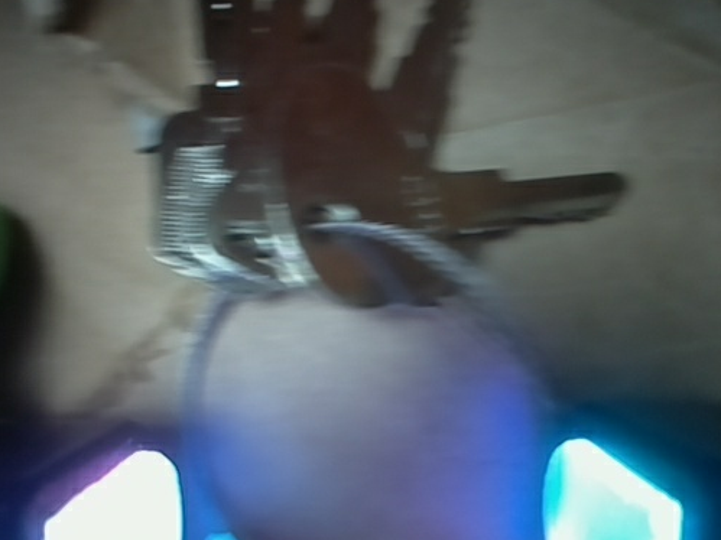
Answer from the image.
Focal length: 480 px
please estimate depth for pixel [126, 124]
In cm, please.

~7.4 cm

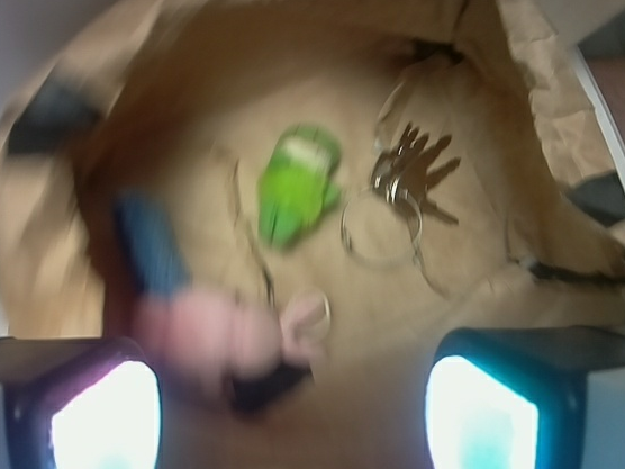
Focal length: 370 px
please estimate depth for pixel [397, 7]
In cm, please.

~17.1 cm

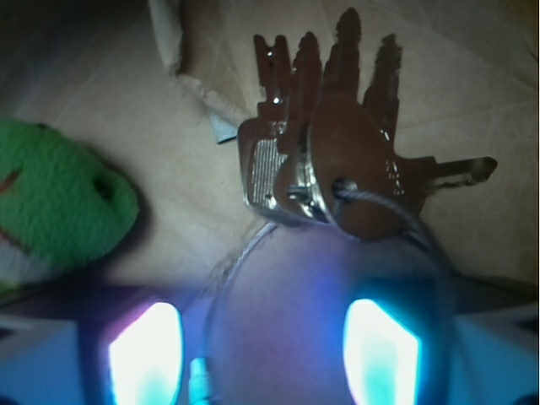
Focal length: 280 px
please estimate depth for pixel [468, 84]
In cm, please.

~7.0 cm

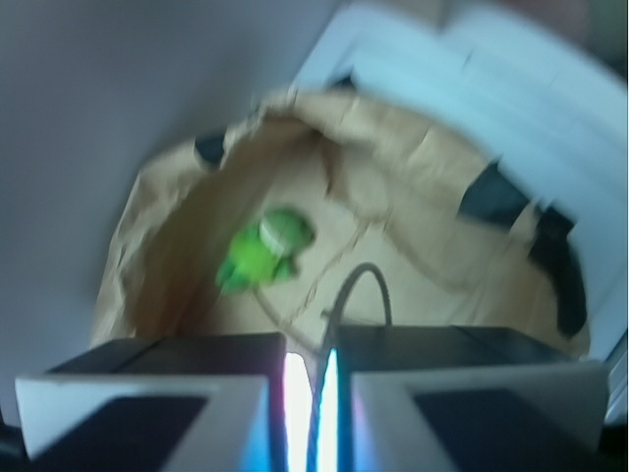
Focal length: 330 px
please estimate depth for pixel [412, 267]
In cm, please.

~22.8 cm

